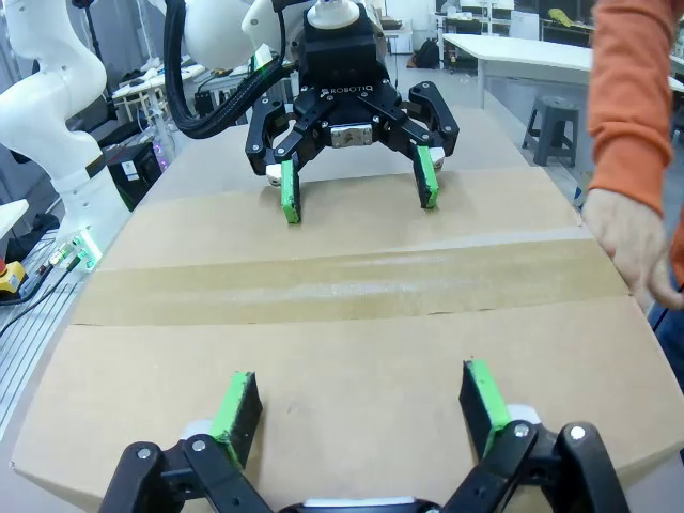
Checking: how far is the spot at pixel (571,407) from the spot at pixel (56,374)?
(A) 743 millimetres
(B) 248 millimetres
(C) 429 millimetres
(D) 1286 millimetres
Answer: (B) 248 millimetres
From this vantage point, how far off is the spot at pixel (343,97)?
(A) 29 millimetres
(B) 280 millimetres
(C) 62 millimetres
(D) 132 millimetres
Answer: (B) 280 millimetres
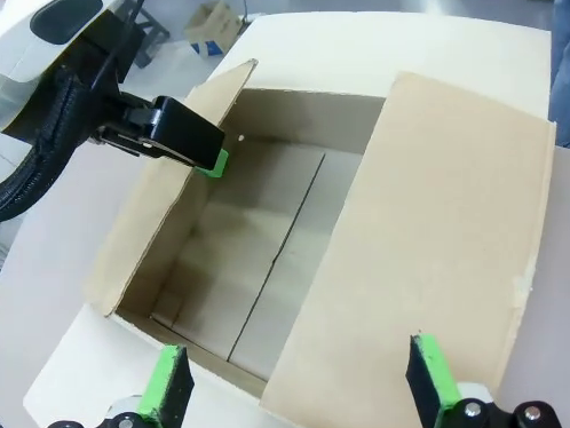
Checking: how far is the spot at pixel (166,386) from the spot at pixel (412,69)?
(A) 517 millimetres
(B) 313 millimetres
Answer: (B) 313 millimetres
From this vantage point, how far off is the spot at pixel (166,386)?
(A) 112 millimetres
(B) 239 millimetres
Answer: (A) 112 millimetres
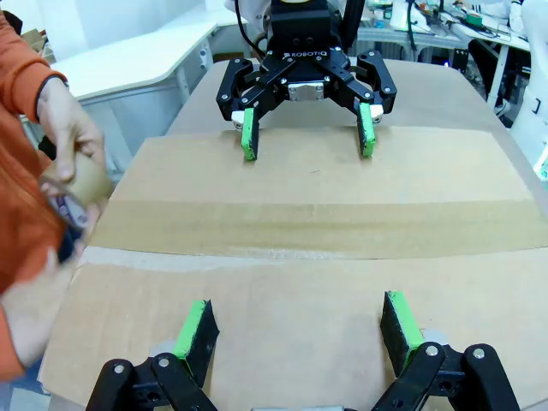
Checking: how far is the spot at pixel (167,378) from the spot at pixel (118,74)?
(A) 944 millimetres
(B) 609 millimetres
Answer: (A) 944 millimetres
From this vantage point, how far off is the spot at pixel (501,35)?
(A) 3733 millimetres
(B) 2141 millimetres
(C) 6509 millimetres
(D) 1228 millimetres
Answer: (D) 1228 millimetres
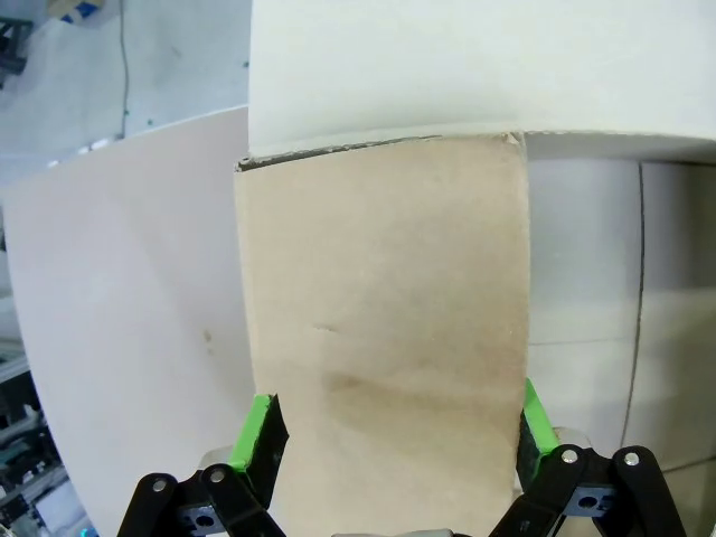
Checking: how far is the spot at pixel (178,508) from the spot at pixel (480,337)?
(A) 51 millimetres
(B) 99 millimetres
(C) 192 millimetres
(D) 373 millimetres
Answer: (B) 99 millimetres
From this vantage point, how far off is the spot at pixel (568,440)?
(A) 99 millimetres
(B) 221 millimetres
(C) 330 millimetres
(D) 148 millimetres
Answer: (A) 99 millimetres
